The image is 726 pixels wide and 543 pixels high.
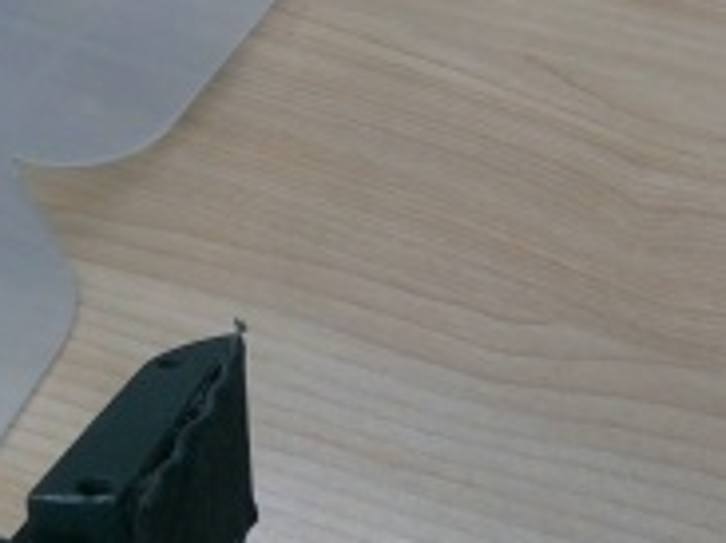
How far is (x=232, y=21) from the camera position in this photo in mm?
292

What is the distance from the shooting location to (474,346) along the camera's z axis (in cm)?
22.3

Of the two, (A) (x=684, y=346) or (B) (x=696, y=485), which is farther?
(A) (x=684, y=346)

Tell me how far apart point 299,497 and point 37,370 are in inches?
3.00

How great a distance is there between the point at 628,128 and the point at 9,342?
0.614ft

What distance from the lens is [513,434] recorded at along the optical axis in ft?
0.683

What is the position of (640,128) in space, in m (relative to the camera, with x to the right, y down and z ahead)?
(0.086, -0.044, 0.263)

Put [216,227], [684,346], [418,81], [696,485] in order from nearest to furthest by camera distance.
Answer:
[696,485]
[684,346]
[216,227]
[418,81]

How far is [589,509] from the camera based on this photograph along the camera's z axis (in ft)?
0.644

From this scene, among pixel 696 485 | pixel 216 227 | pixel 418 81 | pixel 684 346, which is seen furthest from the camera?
pixel 418 81

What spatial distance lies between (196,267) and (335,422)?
0.200 ft

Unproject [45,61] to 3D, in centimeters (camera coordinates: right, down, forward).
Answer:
(-9.8, -6.5, 28.3)

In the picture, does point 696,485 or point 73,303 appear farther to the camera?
point 73,303

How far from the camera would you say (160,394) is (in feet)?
0.288

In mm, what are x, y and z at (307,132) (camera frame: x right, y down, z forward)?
(-16, -41, 267)

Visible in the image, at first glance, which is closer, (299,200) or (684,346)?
(684,346)

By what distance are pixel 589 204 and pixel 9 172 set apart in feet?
0.553

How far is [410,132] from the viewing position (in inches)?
10.46

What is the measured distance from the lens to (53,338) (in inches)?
9.02

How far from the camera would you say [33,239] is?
24.7 centimetres

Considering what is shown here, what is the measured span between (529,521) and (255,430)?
0.229 ft

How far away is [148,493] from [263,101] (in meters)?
0.215

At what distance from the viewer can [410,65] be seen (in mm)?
282
